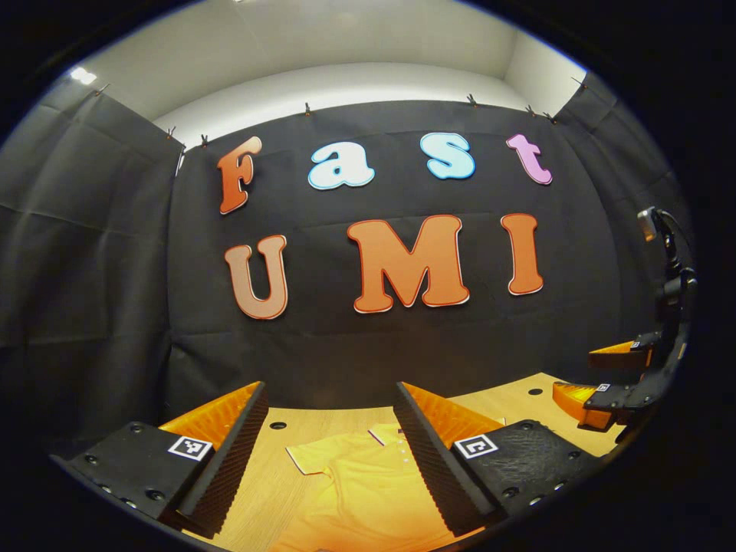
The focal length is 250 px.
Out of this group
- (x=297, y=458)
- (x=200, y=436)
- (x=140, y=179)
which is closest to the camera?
(x=200, y=436)

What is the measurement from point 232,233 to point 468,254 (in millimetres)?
849

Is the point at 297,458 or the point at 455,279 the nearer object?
the point at 297,458

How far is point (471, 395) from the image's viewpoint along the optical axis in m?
0.703

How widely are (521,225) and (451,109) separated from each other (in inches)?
25.85

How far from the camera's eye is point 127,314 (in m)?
0.544

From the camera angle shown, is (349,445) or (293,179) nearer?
(349,445)

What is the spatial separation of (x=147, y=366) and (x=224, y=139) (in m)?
1.200

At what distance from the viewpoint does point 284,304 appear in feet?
2.538

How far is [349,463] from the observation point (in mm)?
411

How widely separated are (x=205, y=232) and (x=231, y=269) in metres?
0.234

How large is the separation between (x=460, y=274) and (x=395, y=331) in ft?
0.981

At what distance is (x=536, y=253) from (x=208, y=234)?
4.117 ft

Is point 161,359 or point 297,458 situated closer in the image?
point 297,458

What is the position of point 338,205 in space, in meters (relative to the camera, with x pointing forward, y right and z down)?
(0.795, -0.094, -0.273)

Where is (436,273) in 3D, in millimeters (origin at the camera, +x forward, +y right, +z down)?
(771, 223, -10)

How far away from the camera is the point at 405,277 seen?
2.524ft

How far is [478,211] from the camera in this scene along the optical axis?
77.7 centimetres

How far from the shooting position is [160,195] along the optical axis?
0.772 m

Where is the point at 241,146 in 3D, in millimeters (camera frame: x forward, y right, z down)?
(842, -531, -664)

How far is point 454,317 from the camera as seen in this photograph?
0.767 meters

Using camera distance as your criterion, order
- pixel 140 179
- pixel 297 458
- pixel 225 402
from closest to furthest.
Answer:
pixel 225 402
pixel 297 458
pixel 140 179

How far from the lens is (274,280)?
2.552 feet
